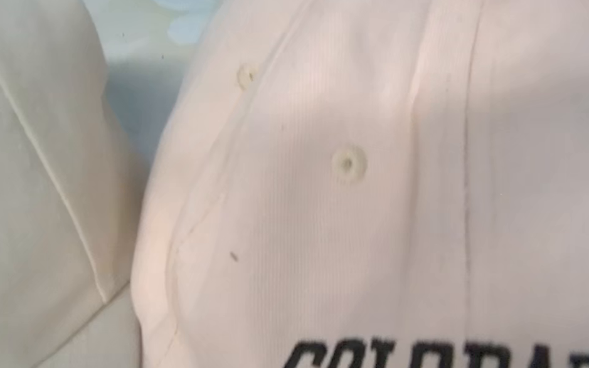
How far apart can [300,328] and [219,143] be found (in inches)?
2.01

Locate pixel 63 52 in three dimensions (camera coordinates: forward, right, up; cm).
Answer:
(13.6, -6.8, 3.4)

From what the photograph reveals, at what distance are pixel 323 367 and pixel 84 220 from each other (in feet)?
0.30

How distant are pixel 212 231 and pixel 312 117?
0.121 feet

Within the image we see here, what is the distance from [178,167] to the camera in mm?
133

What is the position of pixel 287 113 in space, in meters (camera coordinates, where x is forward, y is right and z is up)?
(0.106, -0.001, 0.015)

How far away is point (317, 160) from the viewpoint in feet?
0.34

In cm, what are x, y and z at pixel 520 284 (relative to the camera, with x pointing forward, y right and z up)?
(8.6, 4.9, -2.0)

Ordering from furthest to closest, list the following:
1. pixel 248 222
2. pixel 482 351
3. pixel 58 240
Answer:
pixel 58 240, pixel 248 222, pixel 482 351

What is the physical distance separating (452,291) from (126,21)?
269 mm

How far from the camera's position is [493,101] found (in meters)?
0.10

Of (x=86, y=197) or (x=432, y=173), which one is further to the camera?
(x=86, y=197)

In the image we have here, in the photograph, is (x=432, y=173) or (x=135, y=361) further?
(x=135, y=361)

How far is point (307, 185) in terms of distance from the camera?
0.338ft

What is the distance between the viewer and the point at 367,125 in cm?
10.1

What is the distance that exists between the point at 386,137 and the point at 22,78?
97 millimetres

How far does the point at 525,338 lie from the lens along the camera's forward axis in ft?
0.27

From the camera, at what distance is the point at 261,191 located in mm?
106

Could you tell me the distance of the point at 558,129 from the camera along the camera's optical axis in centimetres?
9.3

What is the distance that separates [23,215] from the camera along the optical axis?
124 mm

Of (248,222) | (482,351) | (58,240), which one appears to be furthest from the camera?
(58,240)

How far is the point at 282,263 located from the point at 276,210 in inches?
0.48
